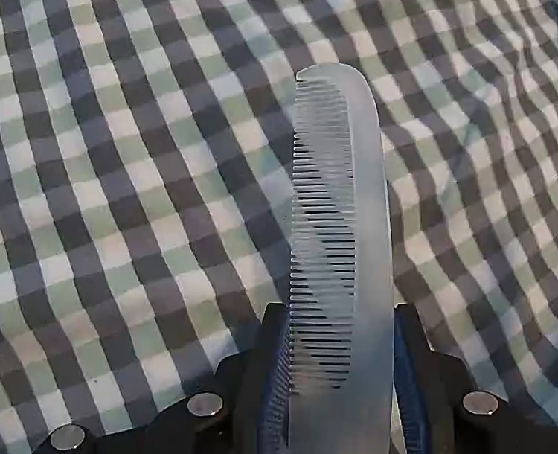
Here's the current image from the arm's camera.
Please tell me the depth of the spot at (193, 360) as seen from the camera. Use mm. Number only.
127
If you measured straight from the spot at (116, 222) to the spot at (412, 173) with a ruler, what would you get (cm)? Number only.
10.0
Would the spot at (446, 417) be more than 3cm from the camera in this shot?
Yes.
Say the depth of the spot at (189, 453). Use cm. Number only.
6.8
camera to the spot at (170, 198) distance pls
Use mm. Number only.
139
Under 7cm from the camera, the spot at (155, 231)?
No.
